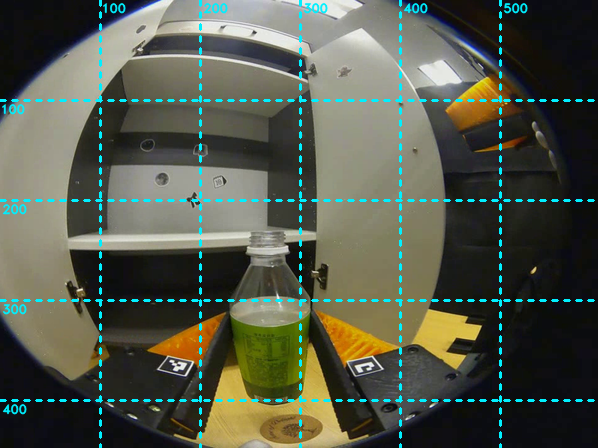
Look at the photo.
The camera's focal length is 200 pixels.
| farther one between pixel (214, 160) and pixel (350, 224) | Pixel (214, 160) |
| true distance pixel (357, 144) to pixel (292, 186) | 0.23m |
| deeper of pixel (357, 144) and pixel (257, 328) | Pixel (357, 144) |
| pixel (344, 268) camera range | 0.35m |
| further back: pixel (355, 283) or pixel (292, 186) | Pixel (292, 186) |
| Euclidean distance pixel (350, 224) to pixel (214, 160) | 0.44m |
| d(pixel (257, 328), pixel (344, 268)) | 0.27m |
